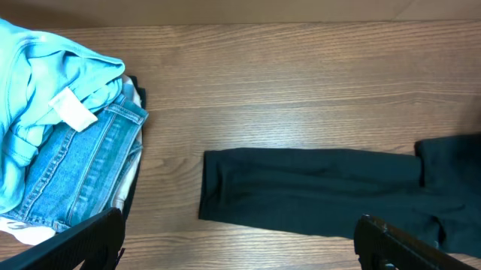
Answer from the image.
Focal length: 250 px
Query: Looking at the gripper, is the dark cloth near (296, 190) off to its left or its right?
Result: Right.
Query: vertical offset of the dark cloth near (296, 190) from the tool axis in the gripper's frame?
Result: Down 20.4 centimeters.
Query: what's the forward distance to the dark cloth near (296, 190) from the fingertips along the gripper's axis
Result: Roughly 27.2 centimeters.
